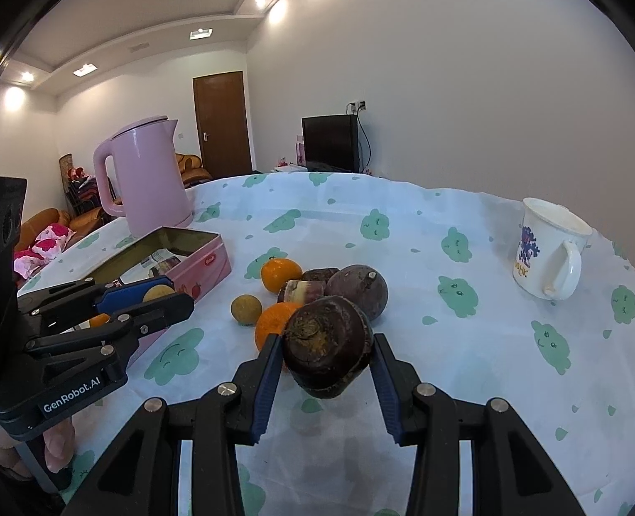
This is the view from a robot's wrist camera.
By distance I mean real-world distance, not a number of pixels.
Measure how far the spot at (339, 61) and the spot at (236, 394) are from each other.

2.288 m

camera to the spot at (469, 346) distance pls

0.173 m

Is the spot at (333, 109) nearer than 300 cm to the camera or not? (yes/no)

yes

